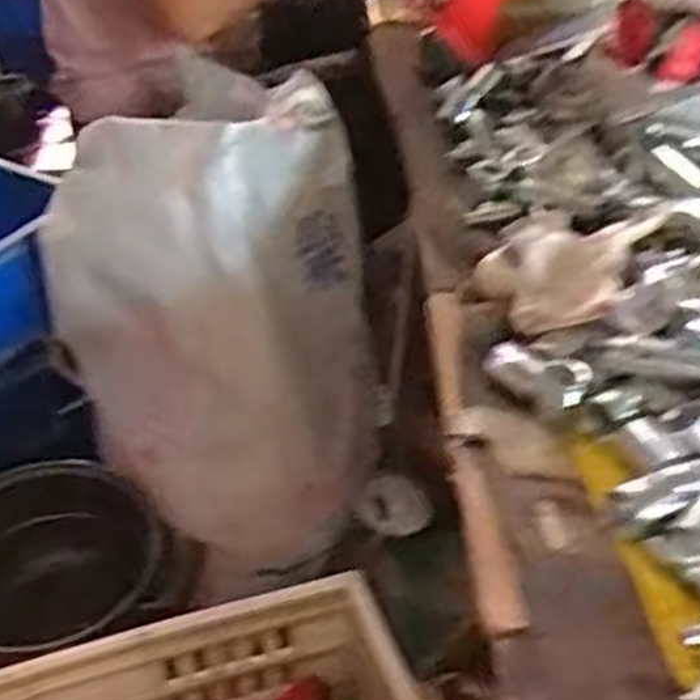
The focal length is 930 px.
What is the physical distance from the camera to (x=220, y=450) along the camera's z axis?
1.061 m

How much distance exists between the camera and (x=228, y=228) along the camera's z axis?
91.9cm

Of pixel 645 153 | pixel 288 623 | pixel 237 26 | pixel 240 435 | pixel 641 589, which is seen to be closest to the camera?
pixel 641 589

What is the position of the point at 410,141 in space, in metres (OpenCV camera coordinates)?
(0.057, -0.203, 0.936)

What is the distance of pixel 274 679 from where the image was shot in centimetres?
91.6

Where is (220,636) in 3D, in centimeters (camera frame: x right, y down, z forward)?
(-11.8, 26.1, 82.8)

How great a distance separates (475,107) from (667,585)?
529mm

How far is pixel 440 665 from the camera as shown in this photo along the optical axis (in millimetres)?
997

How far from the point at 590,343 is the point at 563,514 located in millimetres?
126

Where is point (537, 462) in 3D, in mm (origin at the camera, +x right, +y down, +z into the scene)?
(114, 70, 578)

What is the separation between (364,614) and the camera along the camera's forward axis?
848mm

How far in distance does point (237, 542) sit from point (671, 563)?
2.120ft

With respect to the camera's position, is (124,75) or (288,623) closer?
(288,623)

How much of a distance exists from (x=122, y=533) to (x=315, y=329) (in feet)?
1.424

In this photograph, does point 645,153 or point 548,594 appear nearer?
point 548,594

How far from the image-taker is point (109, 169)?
3.154ft

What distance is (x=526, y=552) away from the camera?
52.2 cm

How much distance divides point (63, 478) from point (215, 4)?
64.0cm

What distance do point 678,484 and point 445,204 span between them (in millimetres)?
367

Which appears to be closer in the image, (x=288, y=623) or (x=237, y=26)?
(x=288, y=623)

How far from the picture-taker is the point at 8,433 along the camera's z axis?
1164mm

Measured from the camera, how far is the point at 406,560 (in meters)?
1.183

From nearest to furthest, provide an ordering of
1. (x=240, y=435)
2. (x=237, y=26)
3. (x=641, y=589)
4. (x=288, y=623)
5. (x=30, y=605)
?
(x=641, y=589) < (x=288, y=623) < (x=240, y=435) < (x=30, y=605) < (x=237, y=26)
